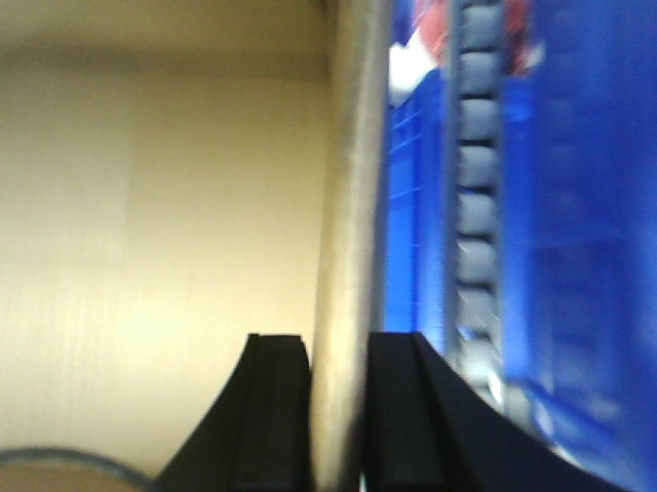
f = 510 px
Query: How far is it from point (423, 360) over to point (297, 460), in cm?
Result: 3.3 cm.
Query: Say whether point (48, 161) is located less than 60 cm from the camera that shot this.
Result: Yes.
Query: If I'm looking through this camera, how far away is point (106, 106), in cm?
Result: 29.2 cm.
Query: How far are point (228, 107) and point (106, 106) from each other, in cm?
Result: 7.0 cm.
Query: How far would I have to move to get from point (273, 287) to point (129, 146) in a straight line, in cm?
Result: 11.6 cm.
